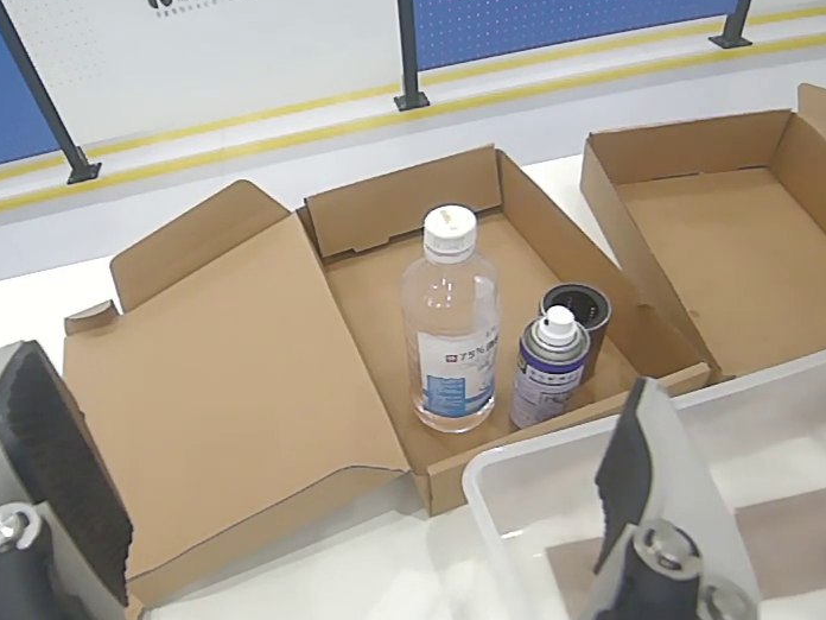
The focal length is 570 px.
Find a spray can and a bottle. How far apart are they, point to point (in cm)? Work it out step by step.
Spray can: pixel (556, 345), depth: about 36.3 cm
Bottle: pixel (450, 297), depth: about 35.2 cm
Gap in the image plane: about 7.6 cm
Depth gap = 36.3 - 35.2 = 1.1 cm
Total distance = sqrt(gap in the image plane^2 + depth gap^2) = sqrt(7.6^2 + 1.1^2) = 7.7 cm
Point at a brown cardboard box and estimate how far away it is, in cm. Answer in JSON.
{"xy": [745, 222], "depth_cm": 54.7}
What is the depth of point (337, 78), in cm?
240.3
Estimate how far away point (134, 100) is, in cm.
234.1
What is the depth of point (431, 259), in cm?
34.3
